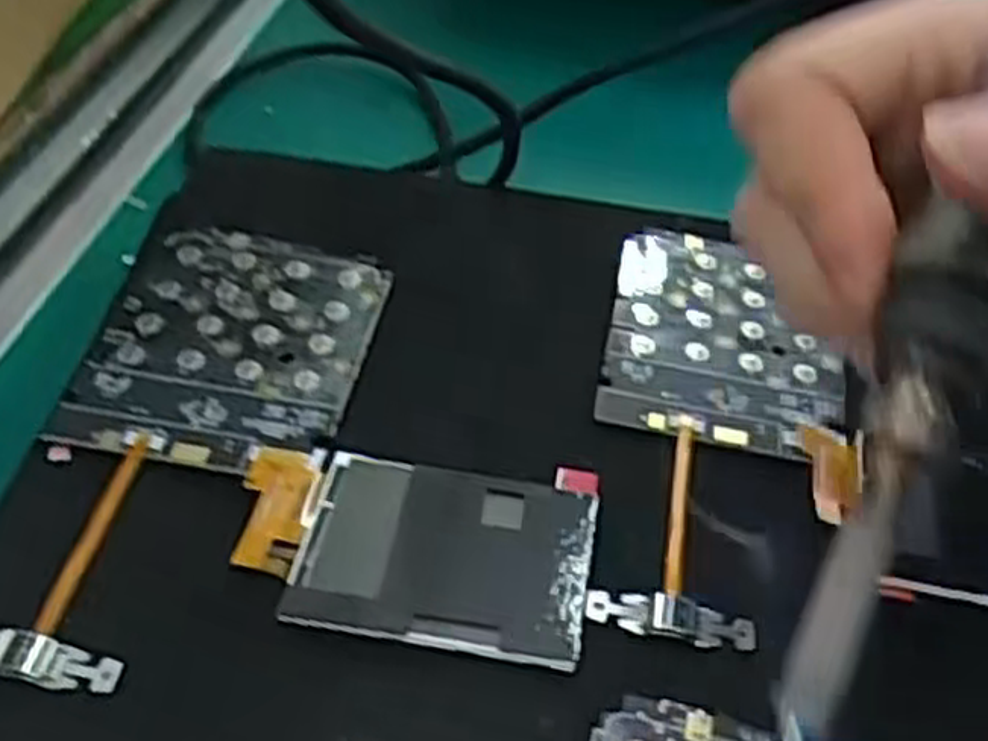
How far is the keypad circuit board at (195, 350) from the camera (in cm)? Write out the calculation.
Opposite edges: (42, 437), (392, 277)
True size: about 9.5 cm
Size in the image = sqrt((392 - 42)^2 + (437 - 277)^2) = 385 px
Focal length: about 1100 px
Depth = focal length * true size / size in the image = 1100 * 9.5 / 385 = 27.1 cm
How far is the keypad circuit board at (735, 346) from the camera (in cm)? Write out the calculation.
Opposite edges: (606, 336), (846, 384)
True size: about 6.5 cm
Size in the image = sqrt((846 - 606)^2 + (384 - 336)^2) = 245 px
Depth = focal length * true size / size in the image = 1100 * 6.5 / 245 = 29.2 cm
